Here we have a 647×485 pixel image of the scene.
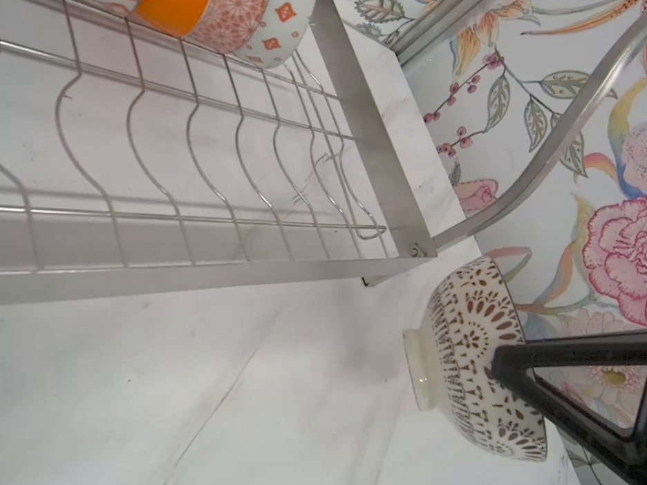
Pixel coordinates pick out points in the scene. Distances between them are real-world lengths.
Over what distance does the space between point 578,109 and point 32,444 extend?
357mm

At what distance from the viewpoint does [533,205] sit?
2.342 ft

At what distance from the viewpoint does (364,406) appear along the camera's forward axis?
35.4 centimetres

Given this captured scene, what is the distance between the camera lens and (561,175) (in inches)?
27.38

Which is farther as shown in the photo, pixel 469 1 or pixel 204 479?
pixel 469 1

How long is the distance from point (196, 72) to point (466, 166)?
20.52 inches

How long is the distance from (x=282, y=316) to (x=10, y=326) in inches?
6.92

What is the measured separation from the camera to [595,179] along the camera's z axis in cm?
67.2

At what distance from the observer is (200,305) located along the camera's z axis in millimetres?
275

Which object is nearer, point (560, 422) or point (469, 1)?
point (560, 422)

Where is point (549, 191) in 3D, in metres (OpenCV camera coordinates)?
(0.302, -0.062, 0.703)

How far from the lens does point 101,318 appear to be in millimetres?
222

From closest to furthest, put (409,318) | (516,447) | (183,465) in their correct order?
(183,465) → (516,447) → (409,318)

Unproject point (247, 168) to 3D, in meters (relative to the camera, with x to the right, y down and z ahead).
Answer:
(-0.062, -0.053, 0.359)

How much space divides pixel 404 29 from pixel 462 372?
0.660 meters

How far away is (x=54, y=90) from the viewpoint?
25.3cm

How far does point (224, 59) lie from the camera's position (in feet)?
1.254

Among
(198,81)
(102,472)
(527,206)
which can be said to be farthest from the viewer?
(527,206)

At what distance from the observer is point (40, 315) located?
199 mm

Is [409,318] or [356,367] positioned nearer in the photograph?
[356,367]

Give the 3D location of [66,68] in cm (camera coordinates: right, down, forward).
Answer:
(-15.6, -9.9, 26.5)

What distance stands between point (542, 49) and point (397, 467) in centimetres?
59.2

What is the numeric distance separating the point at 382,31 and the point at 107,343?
27.48 inches
